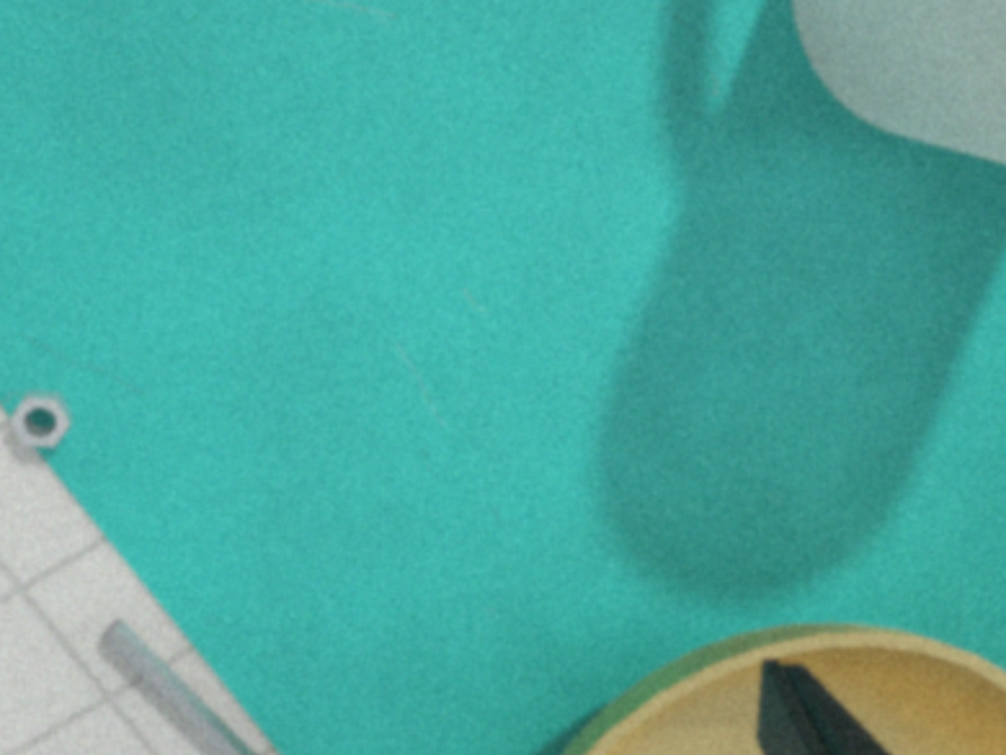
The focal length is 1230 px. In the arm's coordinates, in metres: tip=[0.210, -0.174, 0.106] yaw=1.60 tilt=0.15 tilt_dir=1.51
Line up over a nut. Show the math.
Nut: at (42, 434)
Where the gripper would land: (294, 373)
Error right in the image ≈ -0.049 m
Error up in the image ≈ -0.009 m
Image right, in the arm's axes = (cos(yaw), sin(yaw)) = (cos(1.60), sin(1.60)) = (-0.029, 1.000)
Image up, in the arm's axes = (-sin(yaw), cos(yaw)) = (-1.000, -0.029)
Move = error right * image right + error up * image up = -0.049 * (-0.029, 1.000) + (-0.009) * (-1.000, -0.029) = (0.010, -0.049) m
Goal = tip + move = (0.210, -0.174) + (0.010, -0.049) = (0.220, -0.223) m
Distance to move = sqrt(0.010^2 + (-0.049)^2) = 0.050 m
Lined up before moving (within 0.02 m)? 0.050 >= 0.02, so no
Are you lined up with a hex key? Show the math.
Hex key: at (223, 733)
Where the gripper would land: (294, 373)
Error right in the image ≈ -0.018 m
Error up in the image ≈ -0.079 m
Image right, in the arm's axes = (cos(yaw), sin(yaw)) = (cos(1.60), sin(1.60)) = (-0.029, 1.000)
Image up, in the arm's axes = (-sin(yaw), cos(yaw)) = (-1.000, -0.029)
Move = error right * image right + error up * image up = -0.018 * (-0.029, 1.000) + (-0.079) * (-1.000, -0.029) = (0.080, -0.016) m
Goal = tip + move = (0.210, -0.174) + (0.080, -0.016) = (0.290, -0.190) m
Distance to move = sqrt(0.080^2 + (-0.016)^2) = 0.082 m
Lined up (within 0.02 m)? 0.082 >= 0.02, so no
